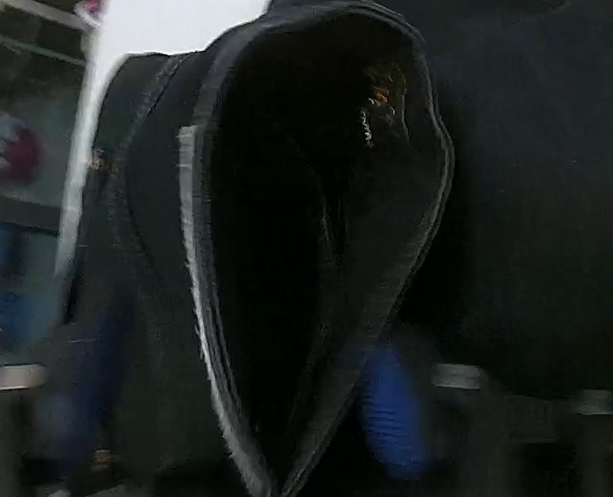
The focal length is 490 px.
Input: distance point <420, 150> and point <369, 132>
In centimetres, please.
Output: 1.4 cm
Input: Which of point <420, 150> and point <244, 455> is at the front, depth-wise?
A) point <420, 150> B) point <244, 455>
Output: B) point <244, 455>
Input: Check which of point <491, 5> and point <423, 95> is farther from the camera.
A) point <423, 95> B) point <491, 5>
Output: B) point <491, 5>
